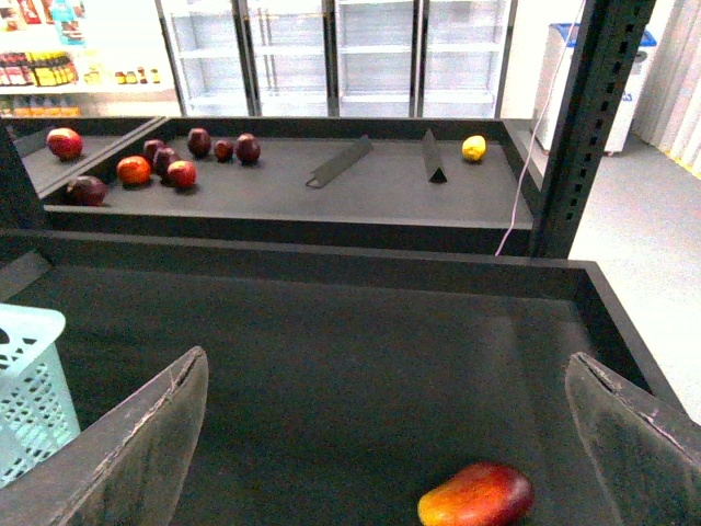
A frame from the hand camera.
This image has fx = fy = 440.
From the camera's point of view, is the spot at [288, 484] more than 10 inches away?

yes

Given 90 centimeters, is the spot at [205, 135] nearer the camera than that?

no

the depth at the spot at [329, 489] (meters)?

0.490 meters.

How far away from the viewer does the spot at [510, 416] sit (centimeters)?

About 57.1 centimeters.

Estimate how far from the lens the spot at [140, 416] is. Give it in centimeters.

Depth: 7.5 centimeters.

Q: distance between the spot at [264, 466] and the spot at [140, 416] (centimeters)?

roughly 49.4 centimeters

